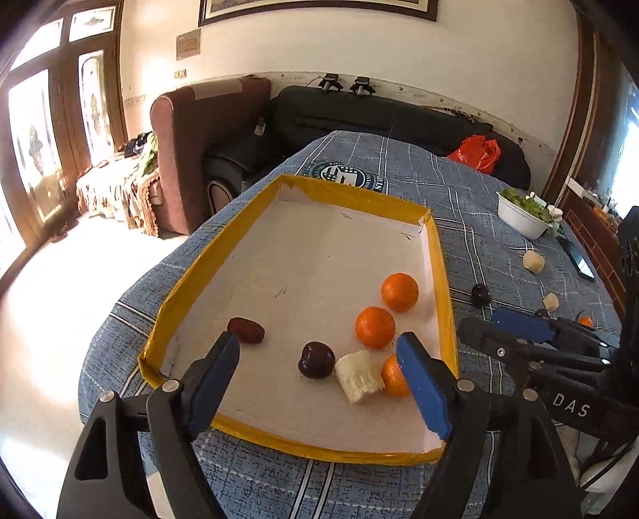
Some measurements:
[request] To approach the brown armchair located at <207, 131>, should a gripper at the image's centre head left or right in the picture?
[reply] left
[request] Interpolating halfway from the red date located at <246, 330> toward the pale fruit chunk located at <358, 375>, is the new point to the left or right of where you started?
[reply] right
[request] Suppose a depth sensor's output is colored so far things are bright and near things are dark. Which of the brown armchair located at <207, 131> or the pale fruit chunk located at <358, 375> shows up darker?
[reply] the pale fruit chunk
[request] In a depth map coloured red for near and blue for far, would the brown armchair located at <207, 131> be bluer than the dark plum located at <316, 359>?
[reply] yes
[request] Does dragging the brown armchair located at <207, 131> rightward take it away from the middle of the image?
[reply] no
